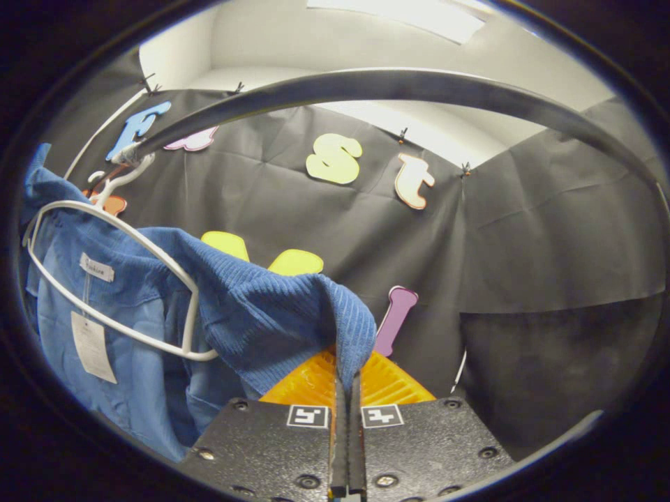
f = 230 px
[request] Find the depth of the surface at (294, 393). (Unit: mm) Tell me briefly.
[reply] The surface at (294, 393) appears at a camera distance of 78mm.
[request] What distance is the surface at (444, 273) from the camera at? (Unit: mm) Tell me briefly.
[reply] The surface at (444, 273) appears at a camera distance of 785mm.
[request] For this image, determine the depth of the surface at (346, 236). (Unit: mm) Tell me briefly.
[reply] From the lens, the surface at (346, 236) is about 672mm away.
[request] How far do you reckon the surface at (416, 353) is from the surface at (444, 273)? (Unit: mm) Answer in a sentence.
[reply] Measured point to point, the surface at (416, 353) and the surface at (444, 273) are 360mm apart.
[request] which is deeper the surface at (452, 307) or the surface at (326, 255)
Answer in a sentence.
[reply] Given the surface at (452, 307) and the surface at (326, 255), the farther one from the lens is the surface at (452, 307).
[request] From the camera, how far is the surface at (416, 353)? (Unit: mm) Answer in a sentence.
[reply] The distance from the camera to the surface at (416, 353) is 659mm.
[request] How far back from the lens is the surface at (317, 254)? (Unit: mm) Tell me briefly.
[reply] Measured from the camera, the surface at (317, 254) is 628mm away.
[request] Find the real distance, not the image one, between the surface at (294, 393) and the surface at (317, 254). (Unit: mm) Answer in a sentence.
[reply] The direct distance between the surface at (294, 393) and the surface at (317, 254) works out to 555mm.
